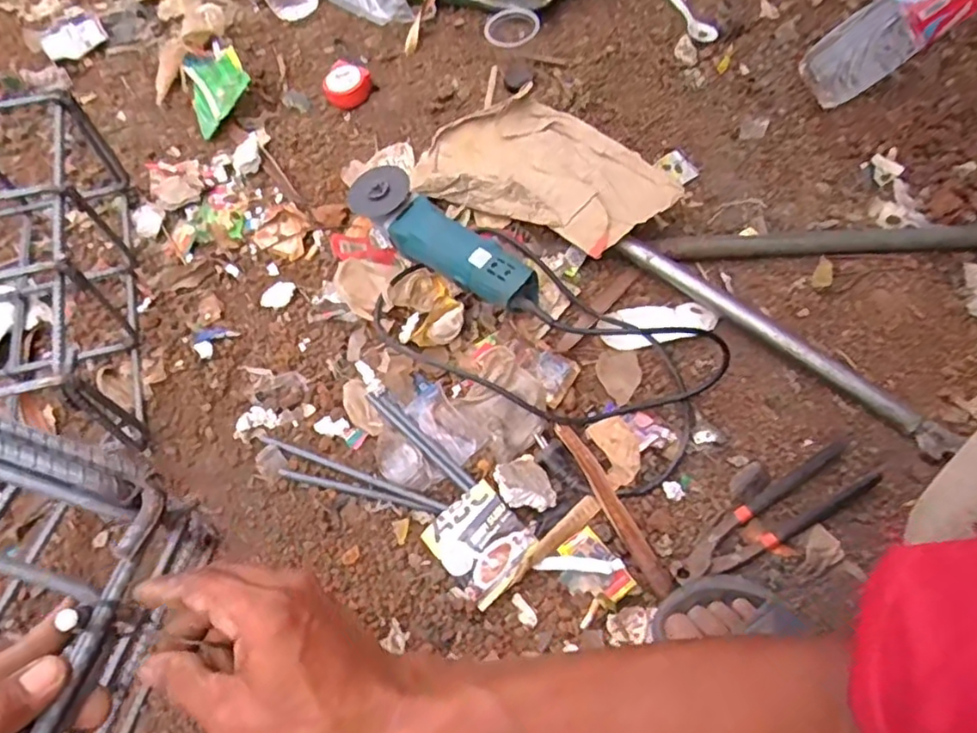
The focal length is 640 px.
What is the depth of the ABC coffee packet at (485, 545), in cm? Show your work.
Endpoints: (446, 508), (513, 582)
Real size: about 9.7 cm
Size in pixels = sqrt((513 - 446)^2 + (582 - 508)^2) = 100 px
Depth = focal length * real size / size in pixels = 640 * 9.7 / 100 = 62.1 cm
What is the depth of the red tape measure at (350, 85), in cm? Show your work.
Endpoints: (345, 60), (345, 110)
Real size: about 7.2 cm
Size in pixels = 110 - 60 = 50 px
Depth = focal length * real size / size in pixels = 640 * 7.2 / 50 = 92.2 cm
